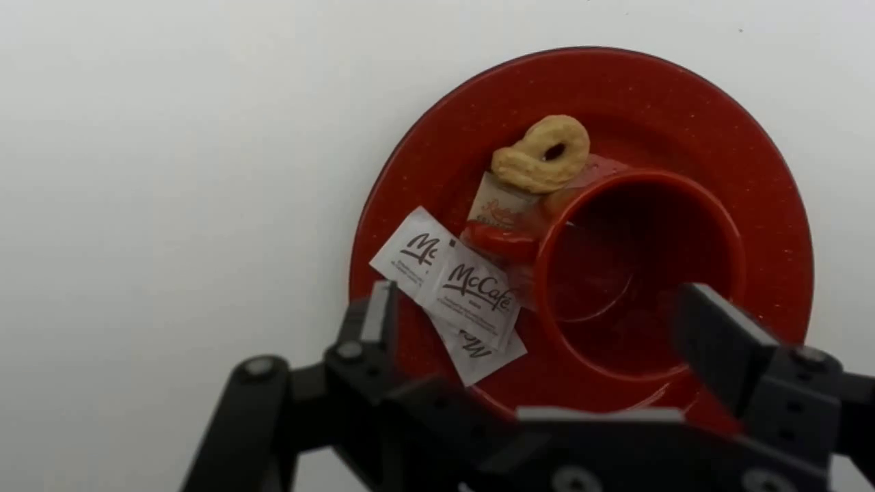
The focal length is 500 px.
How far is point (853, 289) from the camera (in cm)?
30.6
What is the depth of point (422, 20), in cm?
27.3
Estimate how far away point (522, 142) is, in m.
0.26
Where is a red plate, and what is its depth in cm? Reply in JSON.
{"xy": [664, 121], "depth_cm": 27.1}
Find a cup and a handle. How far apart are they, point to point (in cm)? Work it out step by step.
Cup: pixel (624, 236), depth ≈ 28.4 cm
Handle: pixel (511, 244), depth ≈ 21.9 cm
Offset in the image plane ≈ 7.3 cm
Depth offset = 28.4 − 21.9 = 6.5 cm
Total distance = √(offset in the image plane² + depth offset²) = √(7.3² + 6.5²) = 9.8 cm
